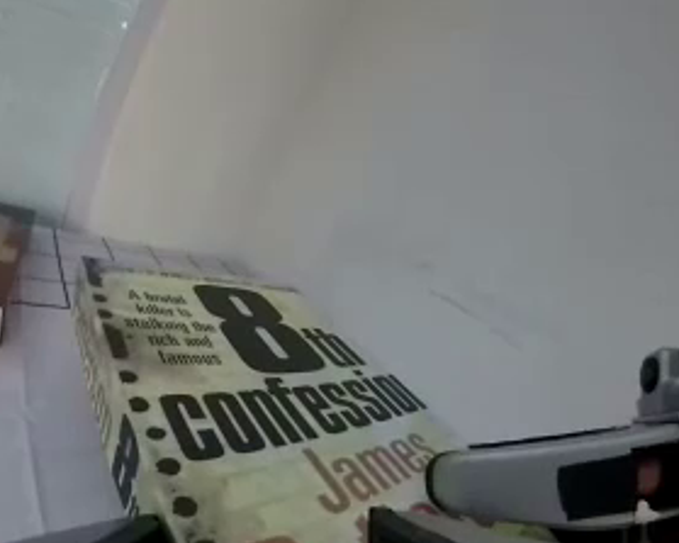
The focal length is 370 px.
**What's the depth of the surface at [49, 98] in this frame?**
About 35.9 cm

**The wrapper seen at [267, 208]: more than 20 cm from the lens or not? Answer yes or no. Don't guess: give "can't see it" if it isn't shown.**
can't see it

